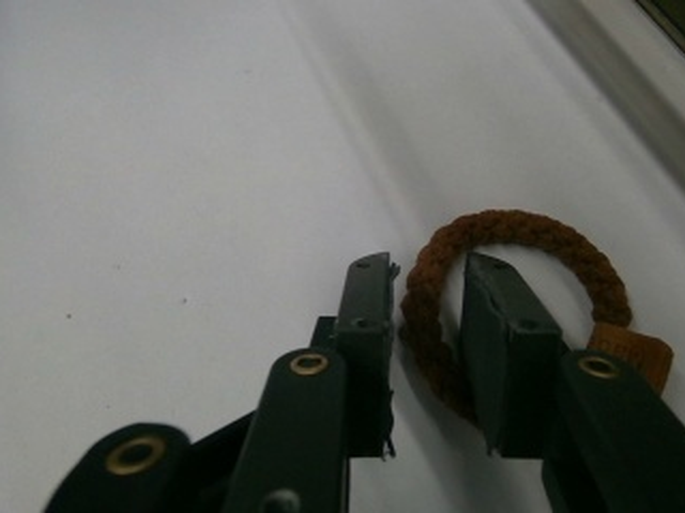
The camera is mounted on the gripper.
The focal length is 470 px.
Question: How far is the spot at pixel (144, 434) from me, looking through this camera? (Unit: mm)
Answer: Roughly 61 mm.

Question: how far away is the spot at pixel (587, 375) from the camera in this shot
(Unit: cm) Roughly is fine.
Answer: I'd say 6 cm.

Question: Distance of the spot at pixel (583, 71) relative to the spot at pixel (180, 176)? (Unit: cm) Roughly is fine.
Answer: Roughly 12 cm in a straight line.

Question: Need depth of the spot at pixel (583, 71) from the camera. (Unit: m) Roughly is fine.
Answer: 0.13 m, roughly.

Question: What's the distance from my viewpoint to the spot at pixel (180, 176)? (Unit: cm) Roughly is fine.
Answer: Around 14 cm.

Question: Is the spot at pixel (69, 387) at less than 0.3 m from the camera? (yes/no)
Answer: yes

